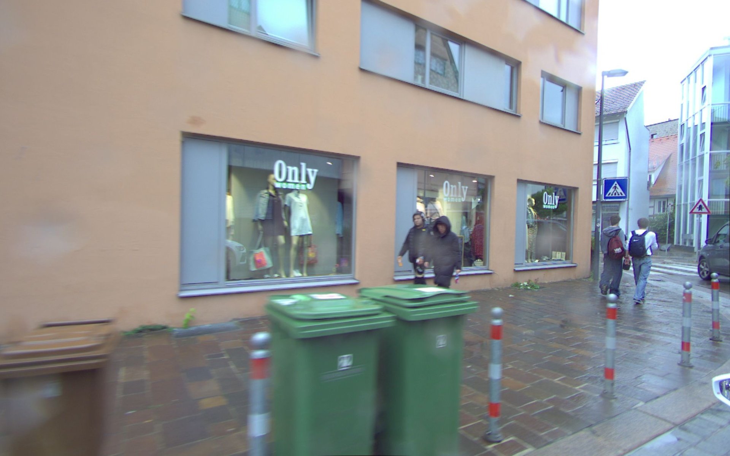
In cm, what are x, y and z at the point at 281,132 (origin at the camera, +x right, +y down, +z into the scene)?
(-140, -152, 607)

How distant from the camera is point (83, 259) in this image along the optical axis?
469cm

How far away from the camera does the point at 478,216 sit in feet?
33.4

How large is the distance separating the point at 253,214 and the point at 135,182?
1.95m

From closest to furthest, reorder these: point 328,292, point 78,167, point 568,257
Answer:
point 78,167
point 328,292
point 568,257

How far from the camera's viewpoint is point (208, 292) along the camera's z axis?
5.50 meters

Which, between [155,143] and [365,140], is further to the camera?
[365,140]

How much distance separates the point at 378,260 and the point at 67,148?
16.2 ft

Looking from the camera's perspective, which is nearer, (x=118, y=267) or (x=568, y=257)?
(x=118, y=267)

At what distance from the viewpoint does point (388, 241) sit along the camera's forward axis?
7353 mm

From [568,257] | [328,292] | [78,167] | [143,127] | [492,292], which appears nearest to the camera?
[78,167]

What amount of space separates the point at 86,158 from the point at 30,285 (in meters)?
1.58

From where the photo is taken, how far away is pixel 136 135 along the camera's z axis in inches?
196

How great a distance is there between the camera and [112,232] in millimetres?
4833

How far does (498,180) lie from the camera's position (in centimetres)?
923

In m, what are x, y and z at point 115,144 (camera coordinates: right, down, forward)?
(-3.27, -1.08, 4.85)

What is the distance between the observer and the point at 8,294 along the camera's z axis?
432cm

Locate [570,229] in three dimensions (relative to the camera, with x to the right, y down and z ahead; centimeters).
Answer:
(614, -5, 1134)

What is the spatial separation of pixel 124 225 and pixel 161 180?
2.41ft

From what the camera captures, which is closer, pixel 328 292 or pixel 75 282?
pixel 75 282

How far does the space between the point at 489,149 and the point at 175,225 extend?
694 cm

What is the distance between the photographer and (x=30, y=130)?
4.38m

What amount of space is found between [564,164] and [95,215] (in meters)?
11.1
